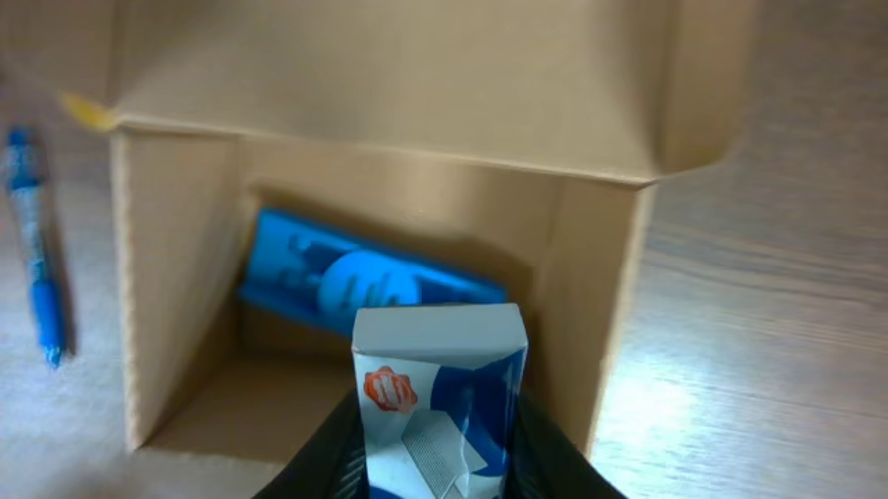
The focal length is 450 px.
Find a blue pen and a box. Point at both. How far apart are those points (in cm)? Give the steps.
Blue pen: at (22, 175), depth ≈ 25.2 cm
Box: at (439, 354), depth ≈ 7.1 cm
Difference in the image plane ≈ 24.4 cm
Depth difference = 25.2 - 7.1 = 18.1 cm
Straight-line distance = √(difference in the image plane² + depth difference²) = √(24.4² + 18.1²) = 30.4 cm
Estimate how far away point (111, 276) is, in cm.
27.3
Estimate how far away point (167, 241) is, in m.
0.190
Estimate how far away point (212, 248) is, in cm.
23.2
